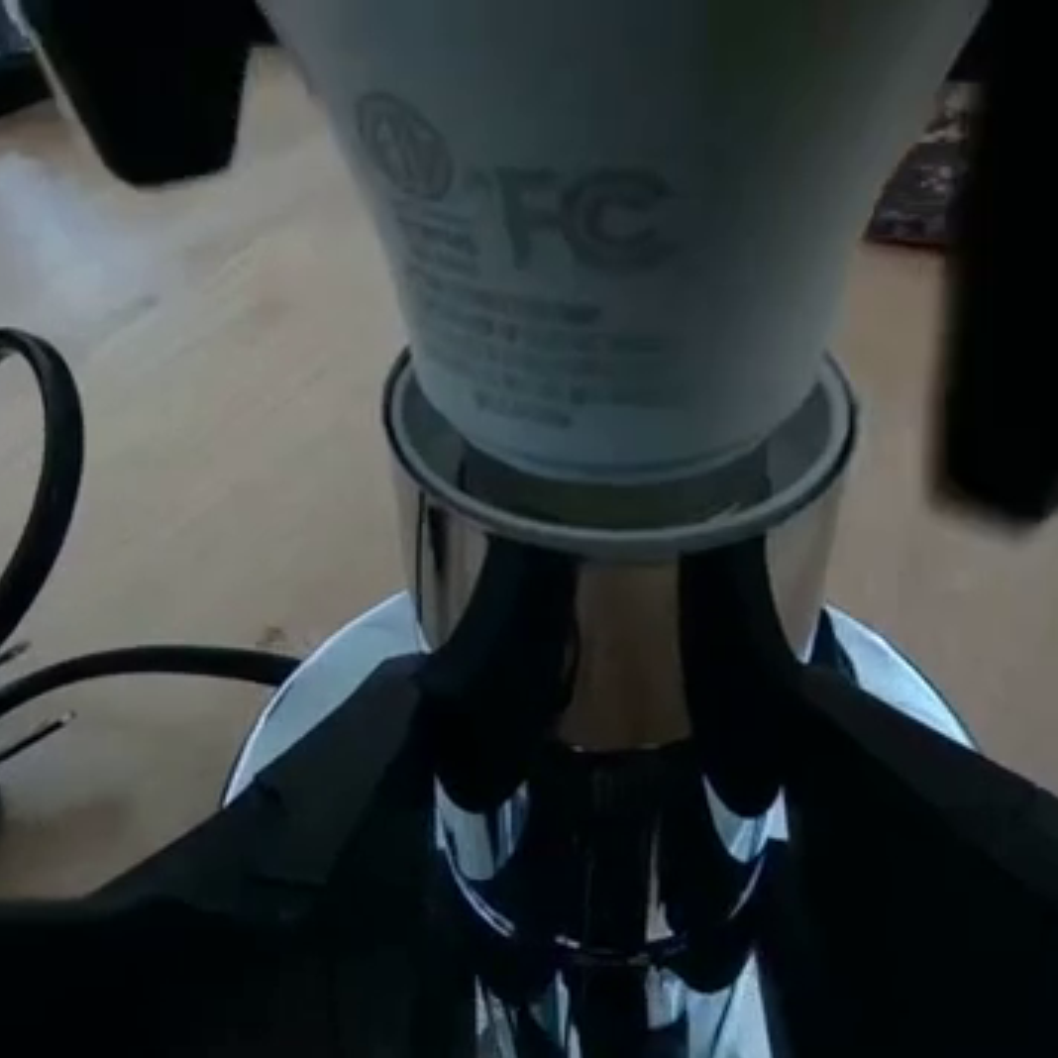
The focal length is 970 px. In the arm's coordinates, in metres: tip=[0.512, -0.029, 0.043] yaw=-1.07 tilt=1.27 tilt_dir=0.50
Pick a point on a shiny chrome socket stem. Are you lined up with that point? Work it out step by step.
Shiny chrome socket stem: at (592, 637)
Where the gripper would land if it went straight down: (604, 894)
Error right in the picture ≈ -0.003 m
Error up in the picture ≈ -0.016 m, ignoring height (the point only appears above the landing spot because of the viewpoint)
Picture right, in the arm's axes = (cos(yaw), sin(yaw)) = (cos(-1.07), sin(-1.07)) = (0.480, -0.877)
Picture up, in the arm's axes = (-sin(yaw), cos(yaw)) = (0.877, 0.480)
Move = error right × picture right + error up × picture up = -0.003 × (0.480, -0.877) + (-0.016) × (0.877, 0.480) = (-0.015, -0.005) m
Goal = tip + move = (0.512, -0.029) + (-0.015, -0.005) = (0.497, -0.034) m
Length of the move = √((-0.015)² + (-0.005)²) = 0.016 m
Lined up (within 0.02 m)? 0.016 < 0.02, so yes
